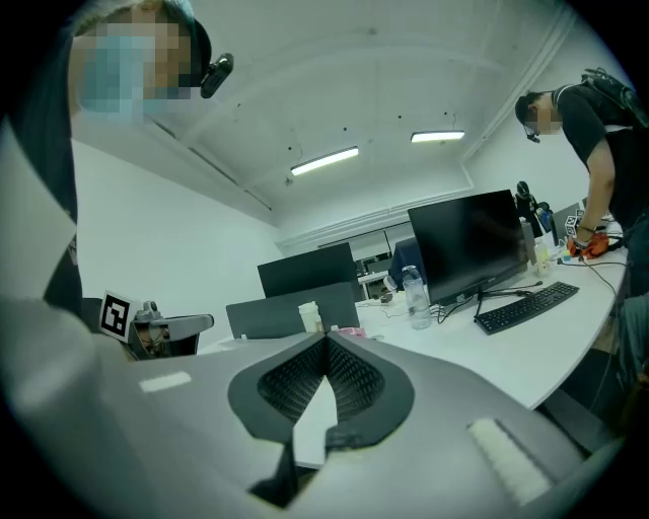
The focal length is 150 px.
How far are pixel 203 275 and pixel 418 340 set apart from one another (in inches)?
86.25

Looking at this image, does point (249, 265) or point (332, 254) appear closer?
point (332, 254)

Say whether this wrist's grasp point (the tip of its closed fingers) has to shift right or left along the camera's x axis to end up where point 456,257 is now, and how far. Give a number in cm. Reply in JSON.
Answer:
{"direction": "right", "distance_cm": 49.4}

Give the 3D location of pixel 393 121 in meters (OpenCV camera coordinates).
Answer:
(1.202, -2.435, 2.082)

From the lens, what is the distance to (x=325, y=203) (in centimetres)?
360.1

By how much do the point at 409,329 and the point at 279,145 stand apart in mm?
3151

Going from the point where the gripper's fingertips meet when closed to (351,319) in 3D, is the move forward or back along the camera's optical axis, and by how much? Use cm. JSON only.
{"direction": "forward", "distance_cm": 58.5}

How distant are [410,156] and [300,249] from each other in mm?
3448

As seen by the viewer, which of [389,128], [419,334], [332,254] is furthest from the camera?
[389,128]

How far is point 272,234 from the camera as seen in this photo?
3.575m

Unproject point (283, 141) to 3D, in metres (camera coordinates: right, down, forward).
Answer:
(-0.771, -2.038, 2.280)

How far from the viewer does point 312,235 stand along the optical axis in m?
3.537

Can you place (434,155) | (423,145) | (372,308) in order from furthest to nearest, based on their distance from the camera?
(434,155), (423,145), (372,308)

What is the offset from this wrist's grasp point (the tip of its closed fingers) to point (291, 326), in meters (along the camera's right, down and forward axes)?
(-0.181, 0.322, 0.652)

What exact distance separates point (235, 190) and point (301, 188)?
155.6 centimetres

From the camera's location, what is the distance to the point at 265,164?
268.8 centimetres

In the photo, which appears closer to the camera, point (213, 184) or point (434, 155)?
point (213, 184)

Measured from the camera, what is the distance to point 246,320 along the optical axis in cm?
82.2

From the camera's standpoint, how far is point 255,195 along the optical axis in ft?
10.838

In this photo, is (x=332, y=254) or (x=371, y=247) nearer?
(x=332, y=254)

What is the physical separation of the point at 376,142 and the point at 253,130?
228.8 centimetres

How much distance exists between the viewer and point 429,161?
2959 mm

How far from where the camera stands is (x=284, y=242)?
3664 mm

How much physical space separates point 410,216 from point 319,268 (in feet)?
1.849

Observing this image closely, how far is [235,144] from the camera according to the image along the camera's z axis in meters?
2.062

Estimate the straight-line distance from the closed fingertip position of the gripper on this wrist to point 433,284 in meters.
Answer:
0.550

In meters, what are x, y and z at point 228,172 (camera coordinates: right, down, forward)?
(-1.948, -1.659, 2.504)
